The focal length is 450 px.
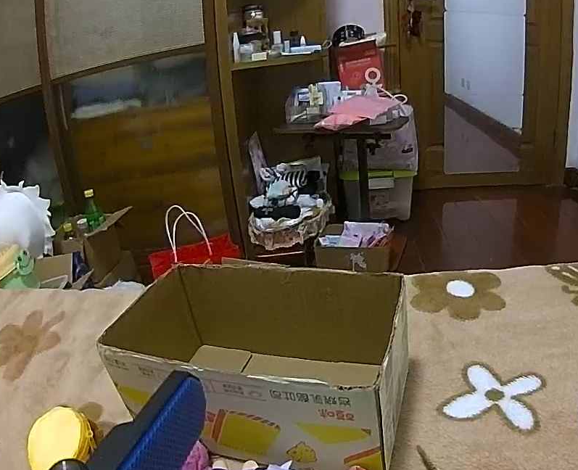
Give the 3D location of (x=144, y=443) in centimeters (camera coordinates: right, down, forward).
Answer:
(-3.2, 4.2, 8.2)

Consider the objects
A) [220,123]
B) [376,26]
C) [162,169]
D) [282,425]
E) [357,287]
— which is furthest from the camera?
[376,26]

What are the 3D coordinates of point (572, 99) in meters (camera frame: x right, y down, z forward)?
(1.350, -0.693, 1.799)

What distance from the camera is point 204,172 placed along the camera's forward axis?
5.209 feet

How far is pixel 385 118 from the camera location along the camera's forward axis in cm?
125.9

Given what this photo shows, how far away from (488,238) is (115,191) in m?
1.46

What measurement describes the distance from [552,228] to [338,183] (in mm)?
916

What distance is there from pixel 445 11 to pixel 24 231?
1855mm

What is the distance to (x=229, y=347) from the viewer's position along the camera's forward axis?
0.49 meters

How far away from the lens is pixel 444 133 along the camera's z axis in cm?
194.5

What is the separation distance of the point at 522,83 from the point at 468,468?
203.3 centimetres

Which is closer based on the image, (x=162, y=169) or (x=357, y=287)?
(x=357, y=287)

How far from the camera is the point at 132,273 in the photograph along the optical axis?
146.8 centimetres

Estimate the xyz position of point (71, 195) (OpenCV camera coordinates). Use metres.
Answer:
(-0.872, -0.155, 1.621)

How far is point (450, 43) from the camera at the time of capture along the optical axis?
183.0 cm

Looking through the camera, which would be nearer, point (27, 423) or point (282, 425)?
point (282, 425)

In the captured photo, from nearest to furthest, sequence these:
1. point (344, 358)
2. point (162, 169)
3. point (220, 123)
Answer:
1. point (344, 358)
2. point (220, 123)
3. point (162, 169)

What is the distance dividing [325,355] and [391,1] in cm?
175.0

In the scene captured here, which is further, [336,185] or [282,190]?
[336,185]

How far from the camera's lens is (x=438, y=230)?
5.615 ft

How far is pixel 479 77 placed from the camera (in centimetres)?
187.3

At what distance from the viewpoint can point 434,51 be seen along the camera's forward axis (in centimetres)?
179.4

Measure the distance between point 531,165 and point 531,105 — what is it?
30.8 cm
